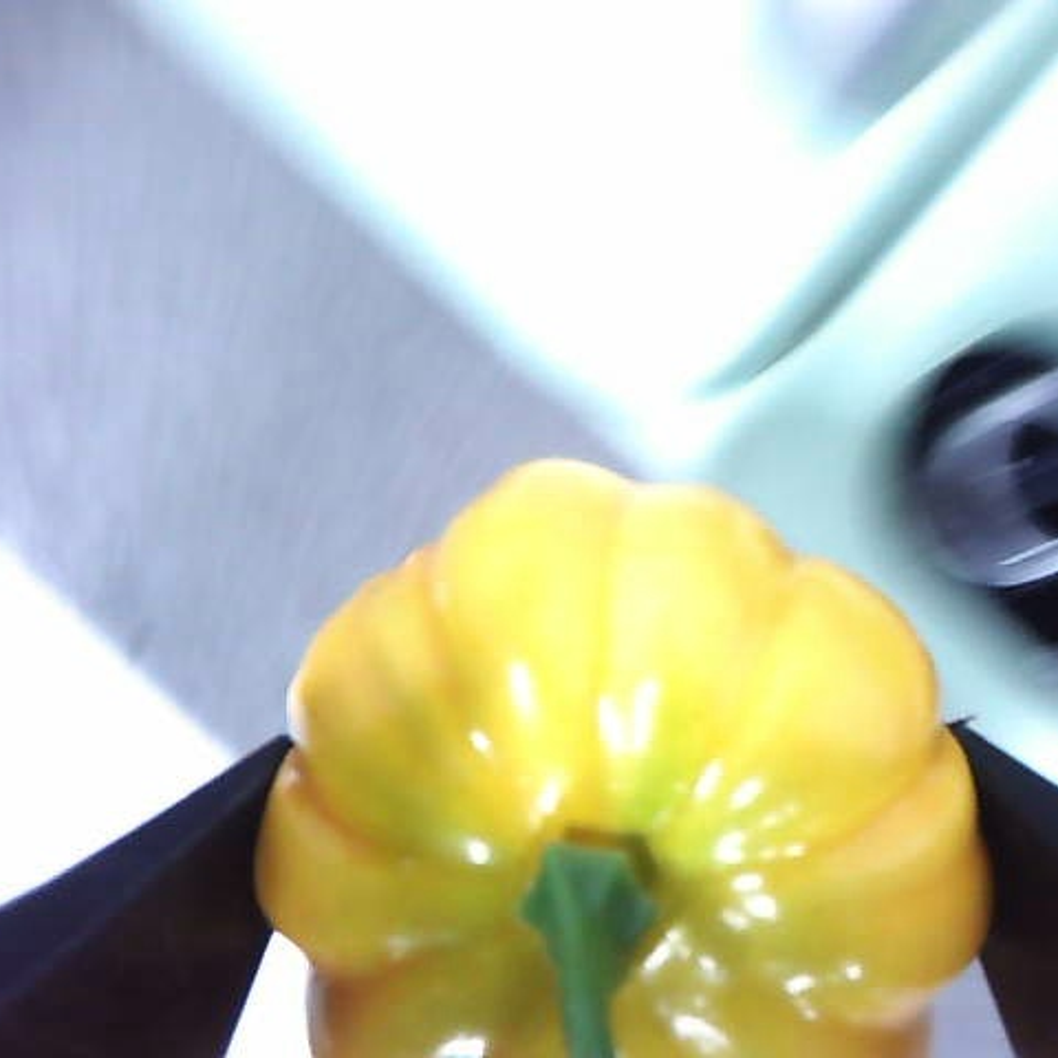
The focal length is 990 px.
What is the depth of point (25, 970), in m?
0.073
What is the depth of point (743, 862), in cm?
9.3
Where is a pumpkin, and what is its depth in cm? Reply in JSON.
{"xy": [622, 774], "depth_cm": 9.3}
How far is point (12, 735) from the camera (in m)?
0.291
